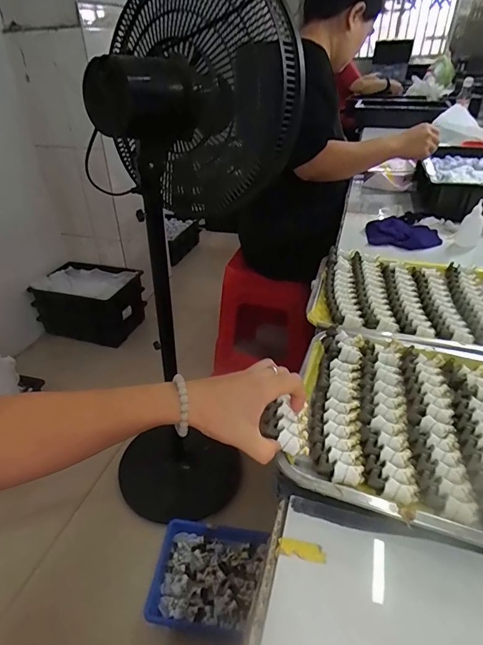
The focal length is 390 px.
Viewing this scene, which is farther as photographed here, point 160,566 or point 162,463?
point 162,463

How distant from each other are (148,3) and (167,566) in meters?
1.248

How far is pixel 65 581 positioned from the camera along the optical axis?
1036 millimetres

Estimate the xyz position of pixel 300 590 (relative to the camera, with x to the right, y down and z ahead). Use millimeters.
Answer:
(46, 212, 308)

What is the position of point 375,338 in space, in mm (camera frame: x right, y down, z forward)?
(182, 23, 551)

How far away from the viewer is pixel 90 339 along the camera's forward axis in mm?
1914

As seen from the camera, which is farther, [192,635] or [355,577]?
[192,635]

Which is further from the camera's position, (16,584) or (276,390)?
(16,584)

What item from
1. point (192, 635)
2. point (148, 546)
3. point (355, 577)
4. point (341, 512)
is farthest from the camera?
point (148, 546)

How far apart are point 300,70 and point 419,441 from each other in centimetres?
61.3

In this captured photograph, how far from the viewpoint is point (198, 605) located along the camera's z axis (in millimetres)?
940

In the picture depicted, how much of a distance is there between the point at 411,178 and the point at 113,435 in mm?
1174

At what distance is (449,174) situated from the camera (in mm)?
1214

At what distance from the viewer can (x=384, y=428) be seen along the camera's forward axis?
416 millimetres

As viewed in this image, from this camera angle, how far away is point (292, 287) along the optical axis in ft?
4.345

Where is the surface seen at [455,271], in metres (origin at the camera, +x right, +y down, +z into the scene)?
(0.369, -0.086, 0.708)

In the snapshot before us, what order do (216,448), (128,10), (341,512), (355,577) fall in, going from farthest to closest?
(216,448) > (128,10) > (341,512) > (355,577)

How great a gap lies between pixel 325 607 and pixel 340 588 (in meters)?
0.020

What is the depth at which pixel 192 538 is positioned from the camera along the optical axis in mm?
1078

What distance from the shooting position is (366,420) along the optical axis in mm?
425

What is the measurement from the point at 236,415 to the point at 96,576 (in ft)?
3.322

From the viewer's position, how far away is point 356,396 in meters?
0.463

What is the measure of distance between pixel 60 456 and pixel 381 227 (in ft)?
2.559
